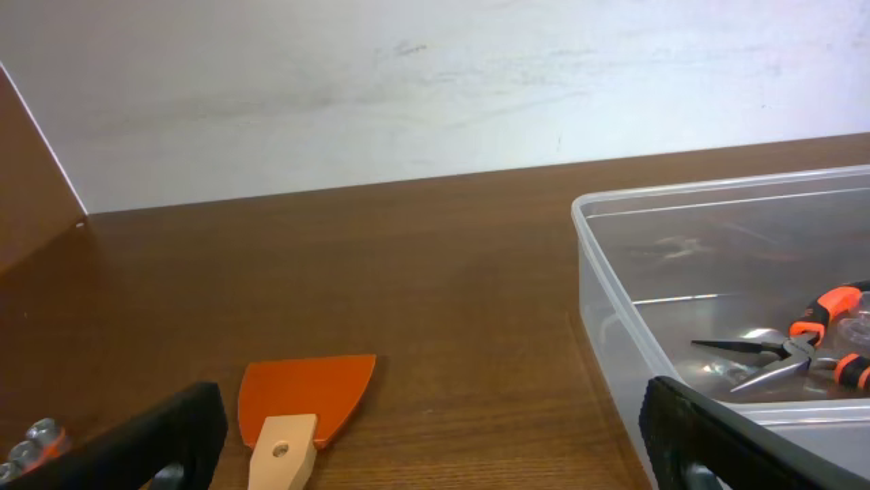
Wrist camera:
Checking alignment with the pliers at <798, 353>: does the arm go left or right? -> Right.
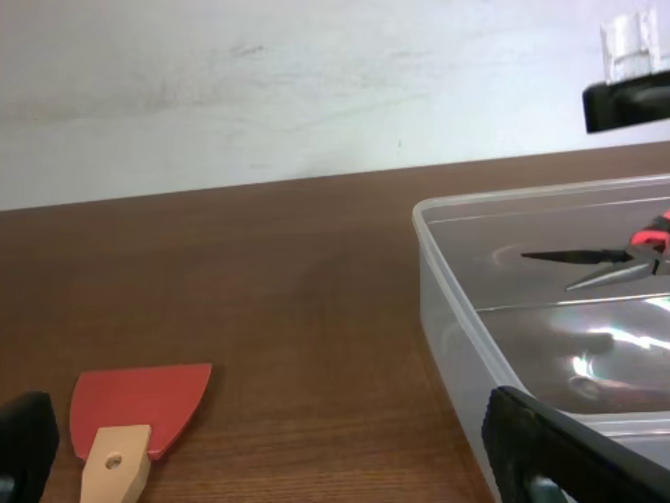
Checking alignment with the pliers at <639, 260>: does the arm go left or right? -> Right.
